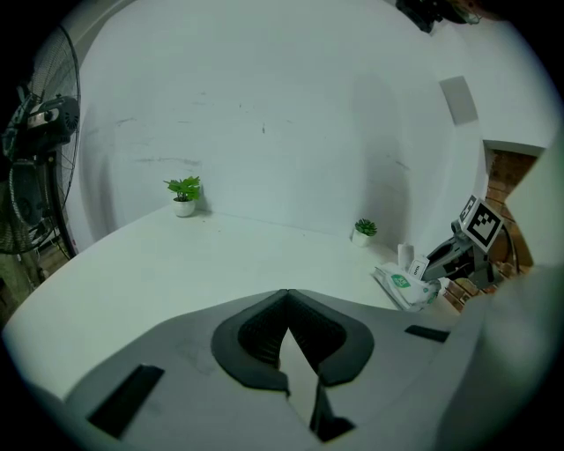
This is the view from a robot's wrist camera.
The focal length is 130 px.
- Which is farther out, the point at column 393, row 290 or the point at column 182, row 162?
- My answer is the point at column 182, row 162.
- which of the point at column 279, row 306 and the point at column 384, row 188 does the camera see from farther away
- The point at column 384, row 188, by depth.
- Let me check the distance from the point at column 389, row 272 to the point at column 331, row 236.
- Somewhere around 20.9 centimetres.
